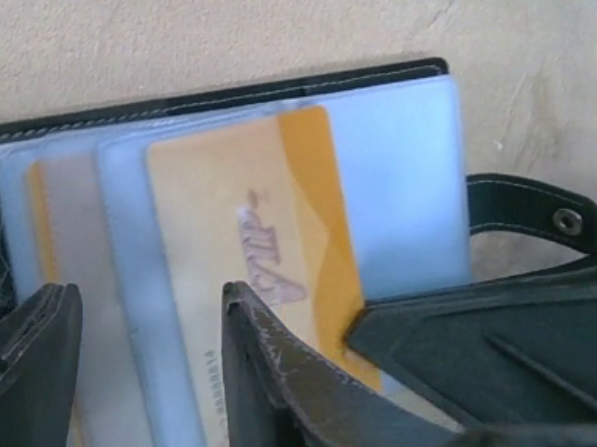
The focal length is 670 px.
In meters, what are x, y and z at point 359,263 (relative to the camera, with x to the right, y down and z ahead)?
(0.016, 0.011, 0.197)

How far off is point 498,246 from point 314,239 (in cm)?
9.8

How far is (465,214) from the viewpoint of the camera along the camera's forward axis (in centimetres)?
22.6

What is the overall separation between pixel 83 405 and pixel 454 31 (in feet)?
0.548

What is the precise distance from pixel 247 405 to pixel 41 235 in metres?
0.076

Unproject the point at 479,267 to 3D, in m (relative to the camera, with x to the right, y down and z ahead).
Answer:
(0.063, 0.015, 0.255)

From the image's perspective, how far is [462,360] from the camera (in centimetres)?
19.0

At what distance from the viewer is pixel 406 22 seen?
219mm

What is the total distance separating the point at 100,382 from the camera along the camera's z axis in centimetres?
16.1

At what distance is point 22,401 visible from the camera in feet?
0.287

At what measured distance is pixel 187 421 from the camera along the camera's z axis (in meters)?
0.175

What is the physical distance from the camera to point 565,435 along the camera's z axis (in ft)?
0.118

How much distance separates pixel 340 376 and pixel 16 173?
0.091 m

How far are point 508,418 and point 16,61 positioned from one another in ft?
0.505

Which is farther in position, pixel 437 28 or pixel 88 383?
pixel 437 28

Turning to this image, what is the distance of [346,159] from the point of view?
192 millimetres

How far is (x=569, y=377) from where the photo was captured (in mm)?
190

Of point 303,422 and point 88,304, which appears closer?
point 303,422

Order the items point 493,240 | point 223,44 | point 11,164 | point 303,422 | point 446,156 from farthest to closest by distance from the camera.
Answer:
point 493,240, point 446,156, point 223,44, point 11,164, point 303,422

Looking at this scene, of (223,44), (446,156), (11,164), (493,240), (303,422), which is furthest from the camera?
(493,240)

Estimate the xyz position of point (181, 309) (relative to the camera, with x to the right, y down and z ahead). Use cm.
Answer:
(-3.0, 2.2, 16.9)

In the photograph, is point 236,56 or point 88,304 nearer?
point 88,304

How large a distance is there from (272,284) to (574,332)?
0.263ft
